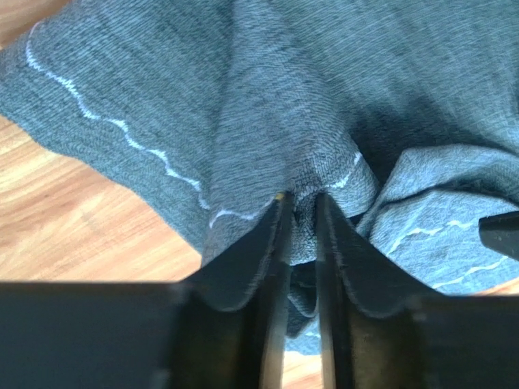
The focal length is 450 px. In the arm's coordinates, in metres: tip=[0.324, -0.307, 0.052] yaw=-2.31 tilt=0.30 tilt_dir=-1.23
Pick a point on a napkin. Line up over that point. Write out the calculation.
Napkin: pixel (438, 31)
Spot straight below the gripper: (292, 144)
Gap right in the image ≈ 0.052 m
Gap up in the image ≈ 0.046 m
Image right, in the arm's axes = (cos(yaw), sin(yaw)) = (cos(-2.31), sin(-2.31)) = (-0.674, -0.739)
Image up, in the arm's axes = (-sin(yaw), cos(yaw)) = (0.739, -0.674)
Move = gap right × image right + gap up × image up = 0.052 × (-0.674, -0.739) + 0.046 × (0.739, -0.674) = (-0.001, -0.069) m
Goal = tip + move = (0.324, -0.307) + (-0.001, -0.069) = (0.323, -0.376) m
Distance to move = √((-0.001)² + (-0.069)²) = 0.069 m
Already lined up (within 0.02 m)? 0.069 ≥ 0.02, so no
